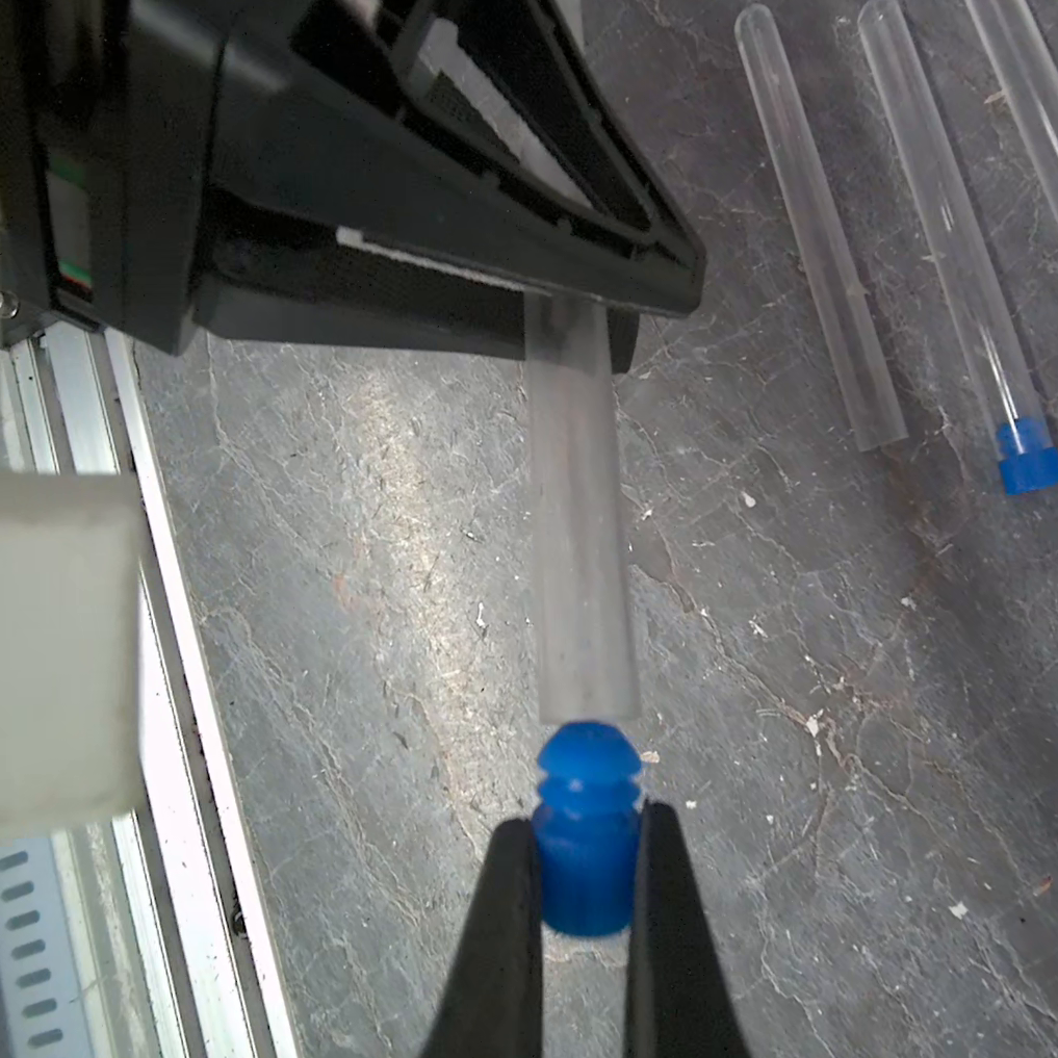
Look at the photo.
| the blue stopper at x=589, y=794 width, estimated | 13 mm |
